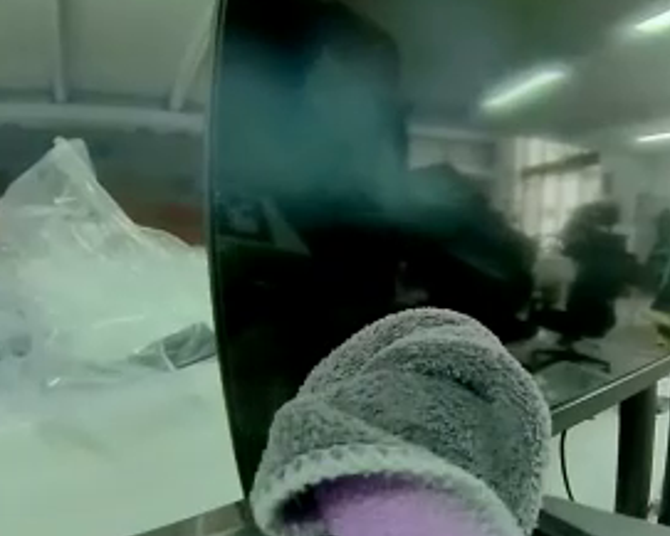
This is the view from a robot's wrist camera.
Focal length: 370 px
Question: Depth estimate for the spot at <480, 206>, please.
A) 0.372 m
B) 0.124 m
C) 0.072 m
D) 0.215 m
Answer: B)

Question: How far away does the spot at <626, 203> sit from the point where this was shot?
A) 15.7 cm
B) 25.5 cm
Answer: A)

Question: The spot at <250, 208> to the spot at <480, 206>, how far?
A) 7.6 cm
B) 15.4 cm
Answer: A)

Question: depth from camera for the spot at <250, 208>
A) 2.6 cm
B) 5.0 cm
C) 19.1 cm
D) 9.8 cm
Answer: D)

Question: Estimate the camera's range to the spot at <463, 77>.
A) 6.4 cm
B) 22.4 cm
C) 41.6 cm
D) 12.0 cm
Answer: D)

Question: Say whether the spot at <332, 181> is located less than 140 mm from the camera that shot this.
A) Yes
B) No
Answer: A)

